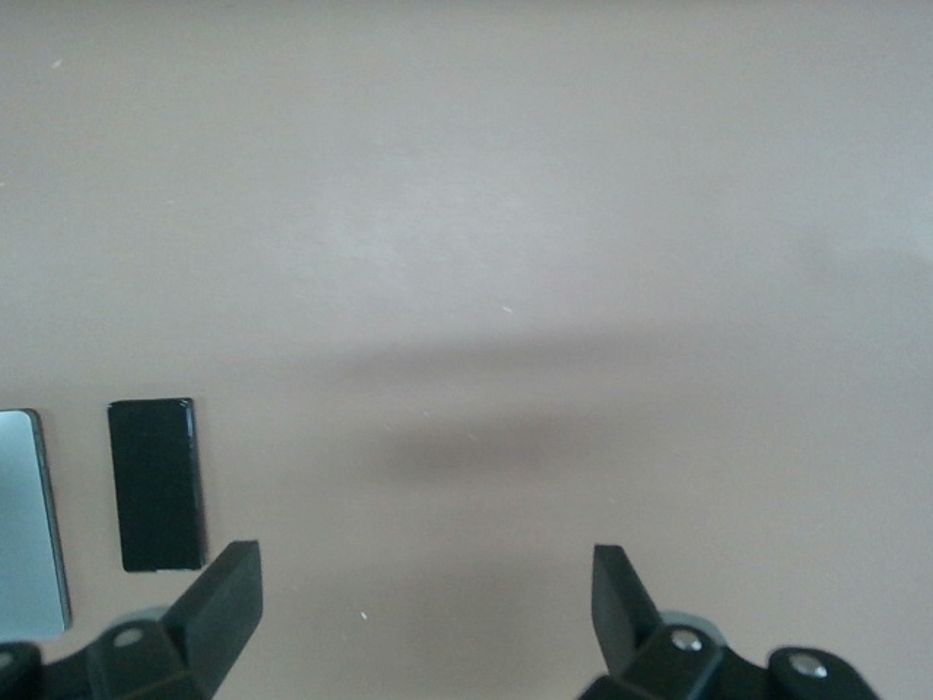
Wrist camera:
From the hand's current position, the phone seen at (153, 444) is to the left.
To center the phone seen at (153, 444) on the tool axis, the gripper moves 10.6 inches to the left and 2.4 inches down.
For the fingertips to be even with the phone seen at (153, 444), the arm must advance 13.2 inches.
